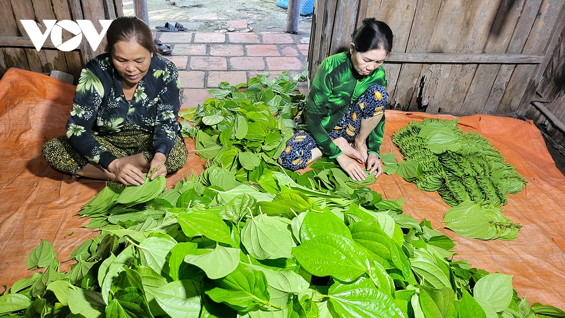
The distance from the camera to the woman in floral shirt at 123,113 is 1.57m.
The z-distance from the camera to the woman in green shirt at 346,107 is 1.81m.
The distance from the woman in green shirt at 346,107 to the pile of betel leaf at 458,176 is 0.56m.
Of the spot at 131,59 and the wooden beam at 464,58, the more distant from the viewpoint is the wooden beam at 464,58.
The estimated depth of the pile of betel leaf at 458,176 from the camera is 1.76m.
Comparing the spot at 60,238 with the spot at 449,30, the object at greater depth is the spot at 449,30.
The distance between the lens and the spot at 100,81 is 1.48m.
